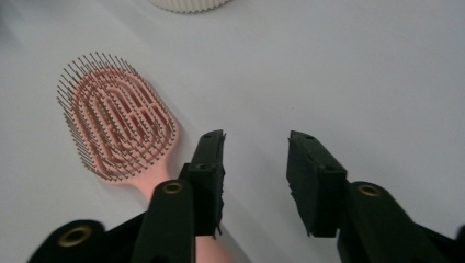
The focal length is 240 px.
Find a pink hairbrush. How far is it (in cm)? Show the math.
Pixel: (120, 118)
Edges: (80, 154), (156, 95)
Span in the image = √((156 - 80)² + (154 - 95)²) = 96 px
True span ≈ 7.9 cm
Depth = focal length · true span / span in the image = 240 · 7.9 / 96 = 19.8 cm
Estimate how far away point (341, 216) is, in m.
0.07
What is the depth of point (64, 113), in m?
0.22
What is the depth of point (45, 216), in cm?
17.3
